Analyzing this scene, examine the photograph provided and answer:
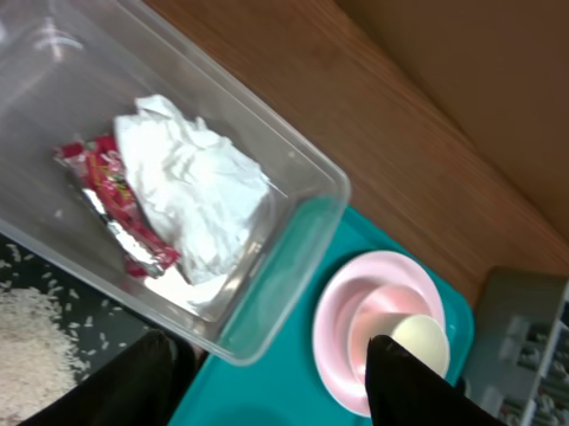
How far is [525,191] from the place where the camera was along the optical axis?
590 mm

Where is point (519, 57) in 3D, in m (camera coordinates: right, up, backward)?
(0.254, 0.168, -0.421)

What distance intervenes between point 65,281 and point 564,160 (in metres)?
0.59

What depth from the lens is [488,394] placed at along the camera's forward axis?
46.1 cm

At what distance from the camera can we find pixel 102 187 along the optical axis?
0.33 m

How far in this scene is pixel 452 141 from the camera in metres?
0.55

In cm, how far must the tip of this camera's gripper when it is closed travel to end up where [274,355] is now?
33.6

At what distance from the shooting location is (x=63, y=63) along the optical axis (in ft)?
1.13

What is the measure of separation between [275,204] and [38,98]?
245mm

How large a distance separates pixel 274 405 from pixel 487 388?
26.1cm

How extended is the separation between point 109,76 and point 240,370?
320 mm

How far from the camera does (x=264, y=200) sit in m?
0.41

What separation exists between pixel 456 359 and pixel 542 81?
34.8cm

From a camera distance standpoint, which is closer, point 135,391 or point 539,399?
point 135,391

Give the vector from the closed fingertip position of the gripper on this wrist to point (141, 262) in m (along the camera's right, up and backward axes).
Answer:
(-0.120, -0.009, -0.236)

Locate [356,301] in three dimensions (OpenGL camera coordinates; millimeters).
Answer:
(79, -98, -429)

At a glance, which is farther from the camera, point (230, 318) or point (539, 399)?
point (539, 399)

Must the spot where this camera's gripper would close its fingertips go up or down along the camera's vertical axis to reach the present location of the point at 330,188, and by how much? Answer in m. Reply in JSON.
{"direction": "up", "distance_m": 0.056}

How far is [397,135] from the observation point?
50.9cm

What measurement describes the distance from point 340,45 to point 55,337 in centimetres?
44.6

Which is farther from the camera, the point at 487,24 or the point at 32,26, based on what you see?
the point at 487,24

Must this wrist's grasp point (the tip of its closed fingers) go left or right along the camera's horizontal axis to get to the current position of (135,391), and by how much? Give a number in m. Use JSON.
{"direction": "left", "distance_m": 0.024}

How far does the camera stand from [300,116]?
45.3cm

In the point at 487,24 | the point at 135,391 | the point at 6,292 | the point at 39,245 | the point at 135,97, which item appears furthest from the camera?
the point at 487,24

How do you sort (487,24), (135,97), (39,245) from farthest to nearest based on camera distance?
(487,24) → (135,97) → (39,245)

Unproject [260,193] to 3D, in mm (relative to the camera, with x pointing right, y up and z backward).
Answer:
(-26, 20, -399)

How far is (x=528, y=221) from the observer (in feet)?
1.99
